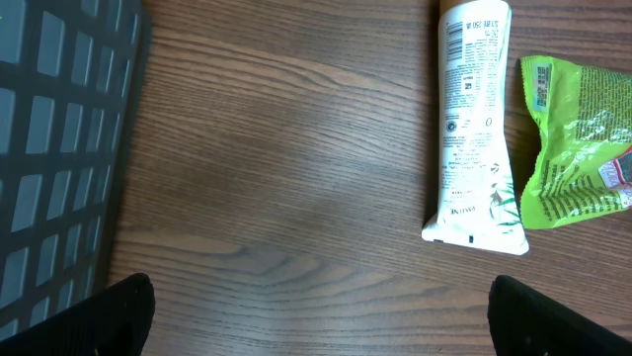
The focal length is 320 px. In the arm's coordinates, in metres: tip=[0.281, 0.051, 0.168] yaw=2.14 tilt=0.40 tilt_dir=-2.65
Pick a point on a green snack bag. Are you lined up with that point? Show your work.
Green snack bag: at (577, 138)
Where the gripper would land: (309, 207)
Offset right in the image ≈ 0.207 m
Offset up in the image ≈ 0.060 m
Image right, in the arm's axes = (cos(yaw), sin(yaw)) = (cos(2.14), sin(2.14)) = (-0.539, 0.842)
Image up, in the arm's axes = (-sin(yaw), cos(yaw)) = (-0.842, -0.539)
Move = offset right × image right + offset up × image up = 0.207 × (-0.539, 0.842) + 0.060 × (-0.842, -0.539) = (-0.162, 0.142) m
New position = tip + move = (0.281, 0.051) + (-0.162, 0.142) = (0.119, 0.193) m
Length of the move = √((-0.162)² + 0.142²) = 0.215 m
Lined up (within 0.02 m)? 0.215 ≥ 0.02, so no
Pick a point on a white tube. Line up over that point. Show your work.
White tube: at (474, 119)
Where the gripper would land: (309, 207)
Offset right in the image ≈ 0.118 m
Offset up in the image ≈ 0.071 m
Image right, in the arm's axes = (cos(yaw), sin(yaw)) = (cos(2.14), sin(2.14)) = (-0.539, 0.842)
Image up, in the arm's axes = (-sin(yaw), cos(yaw)) = (-0.842, -0.539)
Move = offset right × image right + offset up × image up = 0.118 × (-0.539, 0.842) + 0.071 × (-0.842, -0.539) = (-0.123, 0.061) m
New position = tip + move = (0.281, 0.051) + (-0.123, 0.061) = (0.158, 0.112) m
Length of the move = √((-0.123)² + 0.061²) = 0.137 m
Lined up to begin with (within 0.02 m)? 0.137 ≥ 0.02, so no
